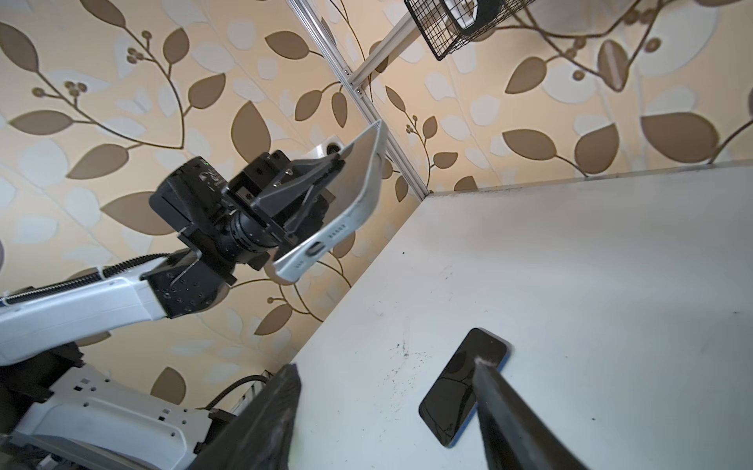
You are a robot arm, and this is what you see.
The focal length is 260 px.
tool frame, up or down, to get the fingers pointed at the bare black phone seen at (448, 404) down
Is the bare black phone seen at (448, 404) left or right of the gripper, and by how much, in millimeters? right 88 mm
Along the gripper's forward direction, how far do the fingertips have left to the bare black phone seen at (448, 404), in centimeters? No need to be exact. about 16 cm
